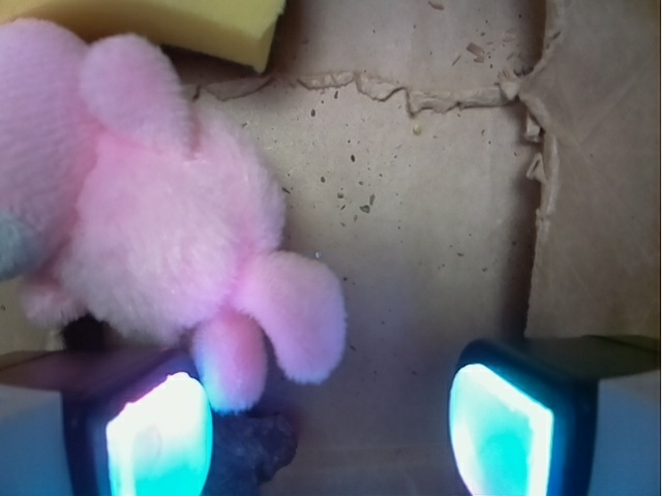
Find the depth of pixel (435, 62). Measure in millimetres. It's roughly 75 mm from the lens.
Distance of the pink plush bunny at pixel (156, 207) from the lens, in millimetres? Depth: 56 mm.
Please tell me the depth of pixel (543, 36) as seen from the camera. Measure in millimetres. It's about 72 mm away.
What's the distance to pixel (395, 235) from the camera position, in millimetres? 80 mm from the camera.
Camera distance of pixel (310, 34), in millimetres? Around 75 mm.
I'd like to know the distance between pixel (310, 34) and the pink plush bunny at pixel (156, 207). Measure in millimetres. Straight line: 52 mm.
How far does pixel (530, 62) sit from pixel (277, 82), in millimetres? About 58 mm, straight-line.
